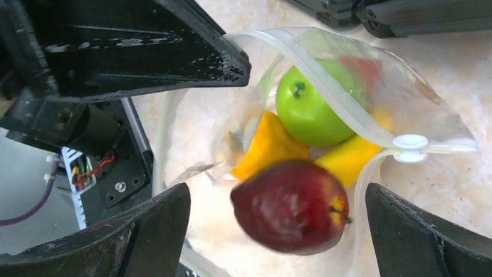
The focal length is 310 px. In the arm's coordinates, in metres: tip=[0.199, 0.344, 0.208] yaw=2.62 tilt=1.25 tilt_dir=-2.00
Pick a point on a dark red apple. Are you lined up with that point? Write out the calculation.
Dark red apple: pixel (289, 201)
Spot straight below the gripper: (302, 209)
Gap right in the picture ~ -0.008 m
Gap up in the picture ~ 0.004 m
Picture right, in the arm's axes = (cos(yaw), sin(yaw)) = (cos(2.62), sin(2.62)) = (-0.867, 0.498)
Picture up, in the arm's axes = (-sin(yaw), cos(yaw)) = (-0.498, -0.867)
Move = gap right * picture right + gap up * picture up = -0.008 * (-0.867, 0.498) + 0.004 * (-0.498, -0.867) = (0.005, -0.007) m
Goal = tip + move = (0.199, 0.344) + (0.005, -0.007) = (0.204, 0.337) m
Length of the move = sqrt(0.005**2 + (-0.007)**2) = 0.009 m
Lined up (within 0.02 m)? 0.009 < 0.02, so yes
